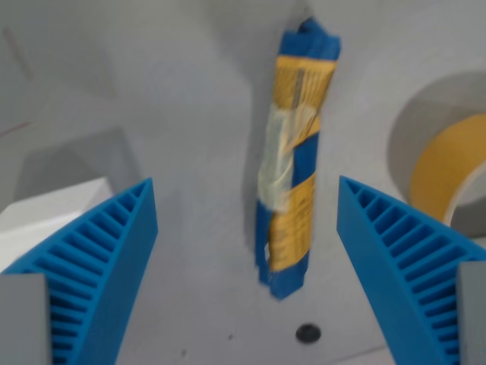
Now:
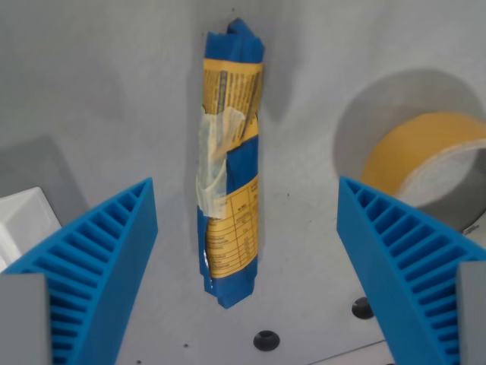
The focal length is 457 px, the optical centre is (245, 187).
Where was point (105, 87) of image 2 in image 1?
[173, 82]
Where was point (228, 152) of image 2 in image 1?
[294, 147]
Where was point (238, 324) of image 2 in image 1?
[282, 316]
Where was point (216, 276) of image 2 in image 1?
[275, 268]
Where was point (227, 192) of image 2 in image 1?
[292, 186]
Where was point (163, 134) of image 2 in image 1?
[225, 129]
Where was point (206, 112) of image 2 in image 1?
[279, 108]
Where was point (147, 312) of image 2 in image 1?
[195, 303]
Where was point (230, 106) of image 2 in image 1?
[304, 102]
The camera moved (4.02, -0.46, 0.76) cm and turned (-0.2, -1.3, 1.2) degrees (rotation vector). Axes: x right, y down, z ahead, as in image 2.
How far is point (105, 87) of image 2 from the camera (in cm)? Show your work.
Same point in image 1: (173, 82)
Lens distortion: small
Corrected for the turn = (173, 82) rotated by (0.2, 1.3, -1.2) degrees = (181, 82)
Shift in x = 181 - 105 = 76 px
Pixels from centre = 181 - 245 = -64 px
Depth = (focal length * move right - pixels from centre * move ahead) / shift = (457 * 4.02 - (-64) * 0.76) / 76 = (1837.14 - (-48.64)) / 76 = 1885.78 / 76 = 24.8 cm
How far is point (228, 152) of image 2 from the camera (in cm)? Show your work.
Same point in image 1: (294, 147)
Lens distortion: small
Corrected for the turn = (294, 147) rotated by (0.2, 1.3, -1.2) degrees = (304, 144)
Shift in x = 304 - 228 = 76 px
Pixels from centre = 304 - 245 = 59 px
Depth = (focal length * move right - pixels from centre * move ahead) / shift = (457 * 4.02 - 59 * 0.76) / 76 = (1837.14 - 44.84) / 76 = 1792.3 / 76 = 23.6 cm
